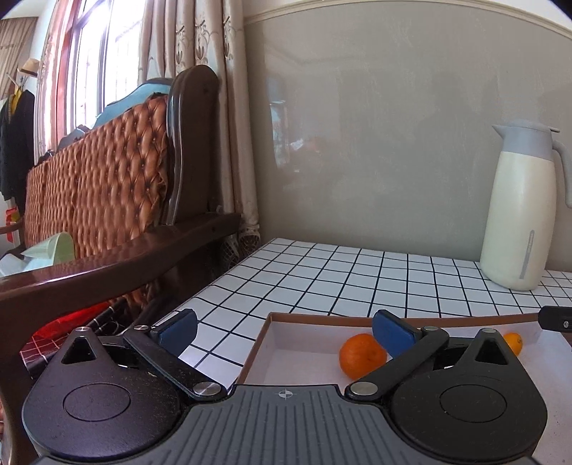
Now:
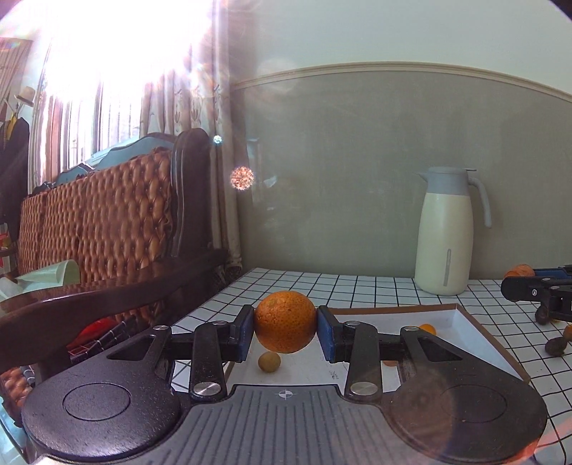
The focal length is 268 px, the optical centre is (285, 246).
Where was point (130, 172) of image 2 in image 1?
[123, 126]
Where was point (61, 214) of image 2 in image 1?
[58, 182]
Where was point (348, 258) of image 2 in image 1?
[395, 231]
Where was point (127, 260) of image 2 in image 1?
[117, 230]
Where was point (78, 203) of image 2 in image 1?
[74, 168]
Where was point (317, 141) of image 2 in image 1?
[357, 79]
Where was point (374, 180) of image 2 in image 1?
[431, 131]
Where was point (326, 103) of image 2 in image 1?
[367, 35]
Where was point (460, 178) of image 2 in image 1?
[546, 137]
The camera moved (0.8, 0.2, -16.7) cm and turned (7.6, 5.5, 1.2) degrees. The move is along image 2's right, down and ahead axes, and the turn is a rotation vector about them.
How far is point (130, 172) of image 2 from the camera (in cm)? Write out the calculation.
Same point in image 1: (123, 126)
Lens distortion: too large to triangulate
Depth by eye ≈ 67.8 cm
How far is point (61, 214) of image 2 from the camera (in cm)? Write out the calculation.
Same point in image 1: (58, 182)
Lens distortion: too large to triangulate
Depth by eye ≈ 84.8 cm
